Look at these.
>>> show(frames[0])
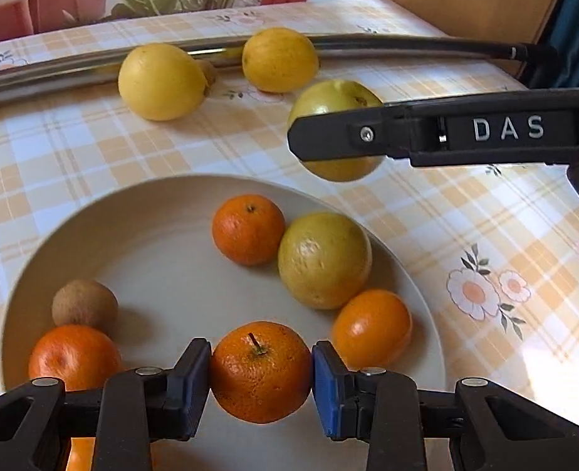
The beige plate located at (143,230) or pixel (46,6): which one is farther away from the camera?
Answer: pixel (46,6)
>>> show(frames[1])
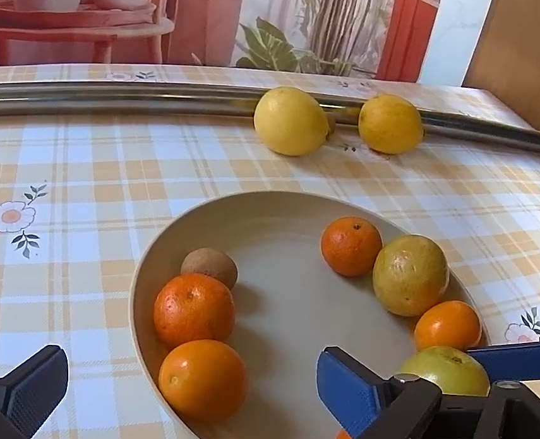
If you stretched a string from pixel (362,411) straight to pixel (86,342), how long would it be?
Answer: about 0.157m
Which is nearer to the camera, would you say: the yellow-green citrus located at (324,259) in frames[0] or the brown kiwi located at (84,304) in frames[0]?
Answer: the brown kiwi
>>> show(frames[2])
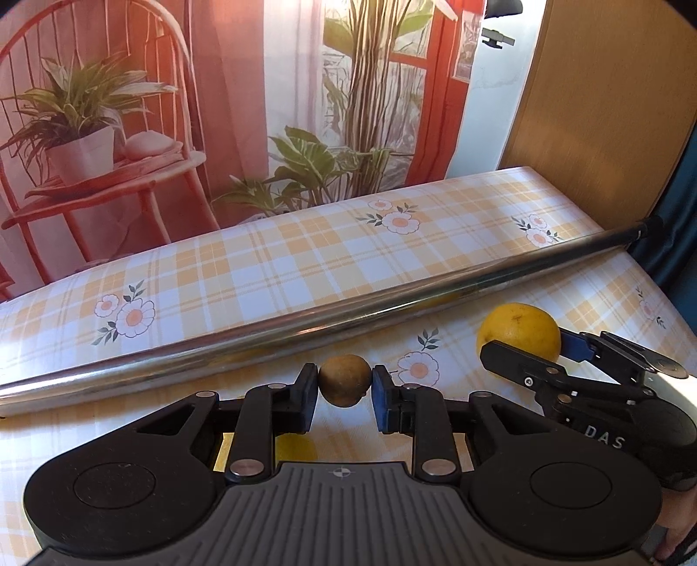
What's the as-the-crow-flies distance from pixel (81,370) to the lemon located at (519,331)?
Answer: about 0.296m
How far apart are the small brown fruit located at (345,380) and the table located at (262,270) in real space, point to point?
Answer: about 0.170m
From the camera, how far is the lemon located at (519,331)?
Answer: about 0.182m
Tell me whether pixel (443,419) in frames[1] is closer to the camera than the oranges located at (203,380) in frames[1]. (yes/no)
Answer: yes
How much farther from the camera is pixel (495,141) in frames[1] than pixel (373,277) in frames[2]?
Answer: 0.255m
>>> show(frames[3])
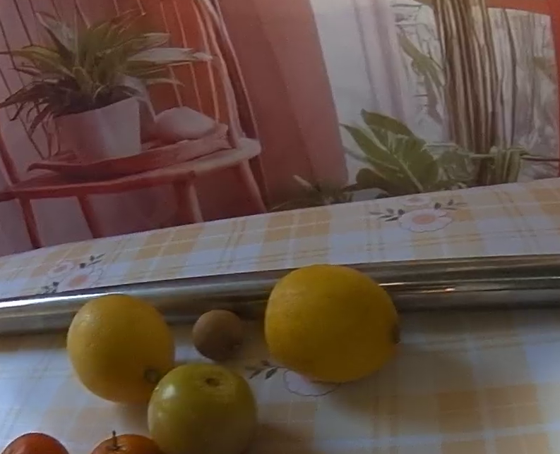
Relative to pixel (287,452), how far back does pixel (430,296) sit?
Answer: about 0.051m
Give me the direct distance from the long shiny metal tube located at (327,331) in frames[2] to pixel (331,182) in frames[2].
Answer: about 0.464m
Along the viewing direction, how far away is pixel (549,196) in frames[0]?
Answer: about 0.384m
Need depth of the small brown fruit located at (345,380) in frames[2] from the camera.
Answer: about 0.137m
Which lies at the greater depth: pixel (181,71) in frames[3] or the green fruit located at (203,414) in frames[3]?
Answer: pixel (181,71) in frames[3]
